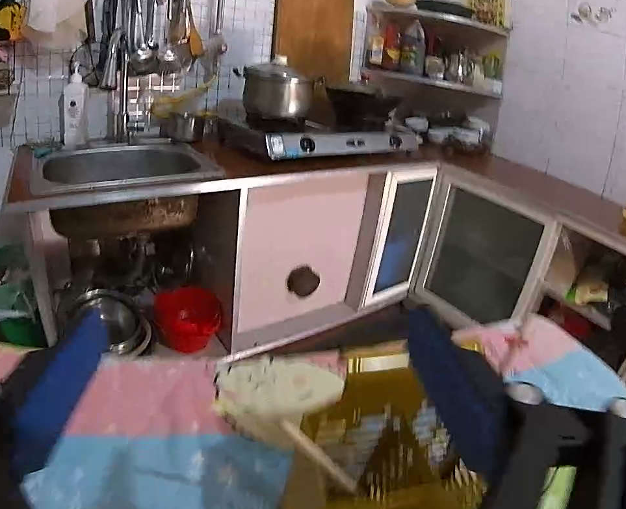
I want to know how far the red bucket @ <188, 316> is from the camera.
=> 1.28 m
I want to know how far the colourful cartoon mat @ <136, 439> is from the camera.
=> 0.31 m
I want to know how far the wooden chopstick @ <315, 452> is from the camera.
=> 0.22 m
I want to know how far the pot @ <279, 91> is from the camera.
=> 1.20 m
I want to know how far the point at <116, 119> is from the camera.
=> 1.22 m
